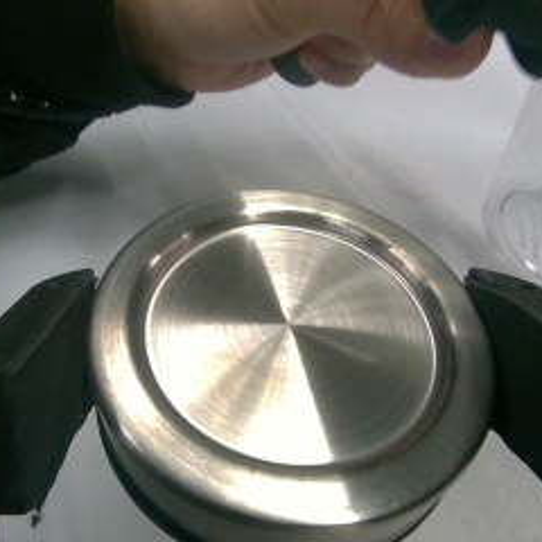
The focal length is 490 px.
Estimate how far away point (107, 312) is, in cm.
8.1
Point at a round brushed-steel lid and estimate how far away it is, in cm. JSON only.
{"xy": [292, 362], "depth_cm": 7.8}
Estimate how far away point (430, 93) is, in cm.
33.0
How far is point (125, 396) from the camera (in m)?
0.072
